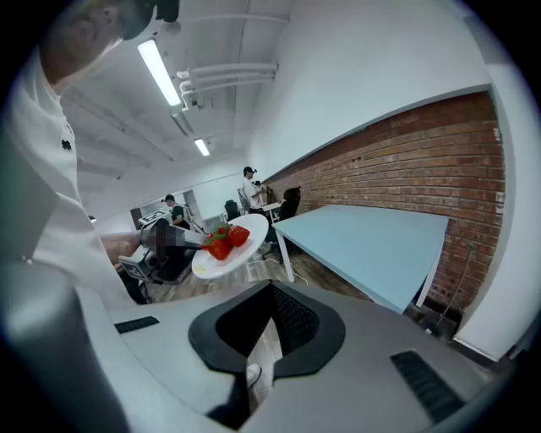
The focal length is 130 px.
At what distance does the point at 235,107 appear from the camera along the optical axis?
7.567 feet

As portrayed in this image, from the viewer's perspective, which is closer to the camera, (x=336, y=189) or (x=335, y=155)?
(x=335, y=155)

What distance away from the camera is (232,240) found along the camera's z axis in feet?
0.653

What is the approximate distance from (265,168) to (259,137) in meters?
0.787

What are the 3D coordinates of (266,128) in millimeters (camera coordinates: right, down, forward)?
(-107, -1763, 2244)

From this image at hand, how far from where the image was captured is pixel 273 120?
6.227 ft

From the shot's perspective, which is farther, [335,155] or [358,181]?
[335,155]

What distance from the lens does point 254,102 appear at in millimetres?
2297

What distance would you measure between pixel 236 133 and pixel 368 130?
3.709 meters

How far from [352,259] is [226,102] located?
325.2 cm

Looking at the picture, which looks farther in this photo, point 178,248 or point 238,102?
point 238,102

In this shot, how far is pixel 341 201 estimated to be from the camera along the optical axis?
1.308 metres

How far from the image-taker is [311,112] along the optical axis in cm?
108.9

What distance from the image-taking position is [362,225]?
2.329ft

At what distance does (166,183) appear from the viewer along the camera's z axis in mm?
3911

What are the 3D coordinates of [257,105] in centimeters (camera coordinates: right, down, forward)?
(-32.4, -246.5, 229.1)

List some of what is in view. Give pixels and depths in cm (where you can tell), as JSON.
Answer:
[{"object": "plate", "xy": [256, 227]}, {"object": "table", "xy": [372, 246], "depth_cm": 48.4}]

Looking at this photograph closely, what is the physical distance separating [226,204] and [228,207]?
160mm
